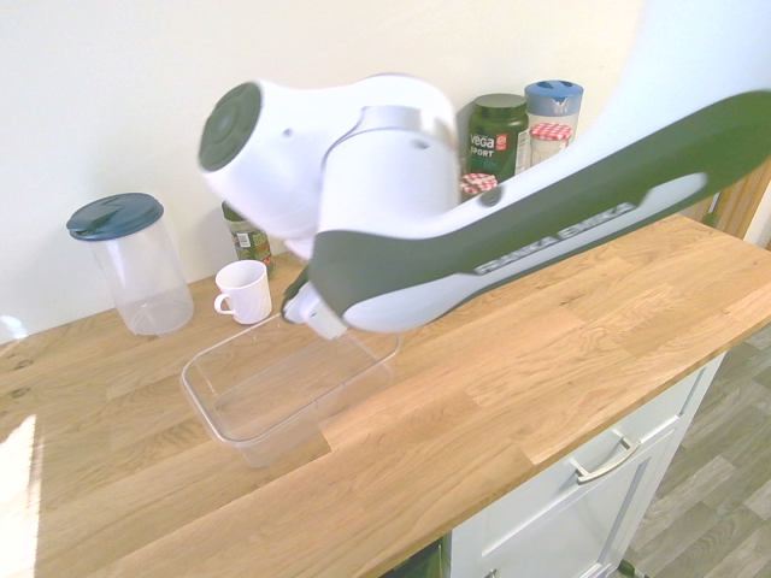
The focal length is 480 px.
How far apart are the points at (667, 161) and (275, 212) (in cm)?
24.7
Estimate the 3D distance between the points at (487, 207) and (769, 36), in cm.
12.8
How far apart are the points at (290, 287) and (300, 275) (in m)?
0.015
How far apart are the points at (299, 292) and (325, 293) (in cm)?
18.3
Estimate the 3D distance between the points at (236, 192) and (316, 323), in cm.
19.6
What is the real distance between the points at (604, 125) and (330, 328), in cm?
35.7
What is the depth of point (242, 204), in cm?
34.0
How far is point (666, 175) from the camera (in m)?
0.213
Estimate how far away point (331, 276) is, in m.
0.286
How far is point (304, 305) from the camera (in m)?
0.472
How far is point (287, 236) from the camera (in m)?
0.379
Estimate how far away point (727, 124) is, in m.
0.198
